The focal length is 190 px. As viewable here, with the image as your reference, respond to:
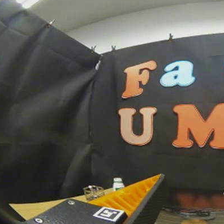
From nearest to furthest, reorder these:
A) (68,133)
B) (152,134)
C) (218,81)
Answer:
(218,81), (152,134), (68,133)

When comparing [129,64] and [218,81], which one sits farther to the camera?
[129,64]

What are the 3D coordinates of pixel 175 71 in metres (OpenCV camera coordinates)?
(0.369, -0.283, 1.053)

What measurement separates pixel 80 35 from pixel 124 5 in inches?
36.35

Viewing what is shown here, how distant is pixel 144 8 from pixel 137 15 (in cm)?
19.0

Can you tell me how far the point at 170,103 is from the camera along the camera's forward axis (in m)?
1.02

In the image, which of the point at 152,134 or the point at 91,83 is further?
the point at 91,83

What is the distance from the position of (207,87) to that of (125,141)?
0.63 m

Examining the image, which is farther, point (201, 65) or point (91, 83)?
point (91, 83)

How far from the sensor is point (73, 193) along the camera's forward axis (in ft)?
3.90

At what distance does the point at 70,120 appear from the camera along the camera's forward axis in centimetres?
133.3

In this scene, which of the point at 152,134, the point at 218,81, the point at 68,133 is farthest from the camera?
the point at 68,133

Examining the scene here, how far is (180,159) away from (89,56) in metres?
1.12

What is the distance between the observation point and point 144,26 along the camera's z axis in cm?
222.1

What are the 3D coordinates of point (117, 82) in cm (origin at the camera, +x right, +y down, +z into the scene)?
(3.1, -23.4, 134.4)

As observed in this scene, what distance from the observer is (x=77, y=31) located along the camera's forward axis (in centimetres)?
305.8

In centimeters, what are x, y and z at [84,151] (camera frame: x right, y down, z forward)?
(-22.1, 30.5, 131.9)

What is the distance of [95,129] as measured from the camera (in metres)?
1.35

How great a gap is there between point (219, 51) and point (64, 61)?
1.08 metres

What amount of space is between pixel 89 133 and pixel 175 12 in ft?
6.61

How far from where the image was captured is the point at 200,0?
1946 millimetres

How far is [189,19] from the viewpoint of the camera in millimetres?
1912

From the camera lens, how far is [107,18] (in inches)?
108.10
